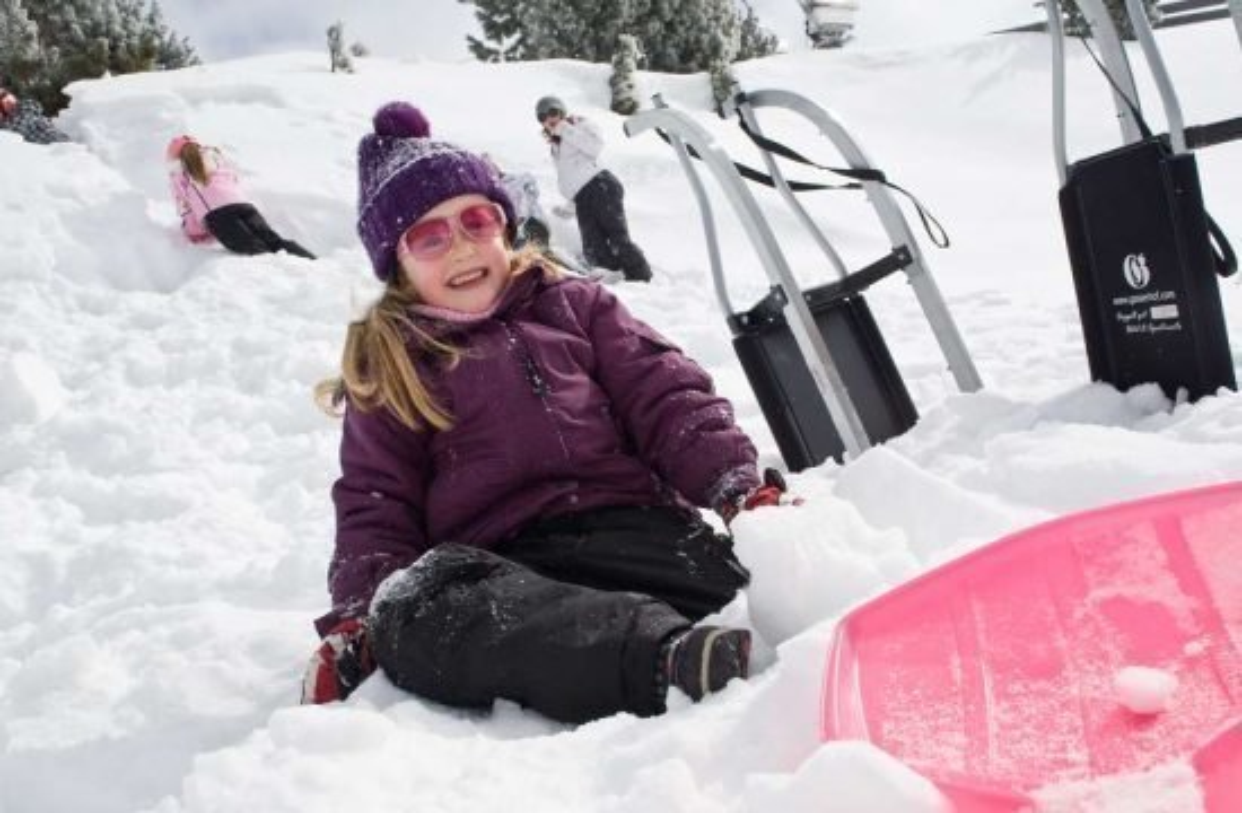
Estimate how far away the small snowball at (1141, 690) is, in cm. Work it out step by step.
Edge pixels: (1113, 687), (1178, 687)
Actual size ≈ 6.7 cm
Size in the image = 1178 − 1113 = 65 px
Focal length ≈ 1070 px
Depth = focal length × actual size ÷ size in the image = 1070 × 6.7 ÷ 65 = 110.3 cm
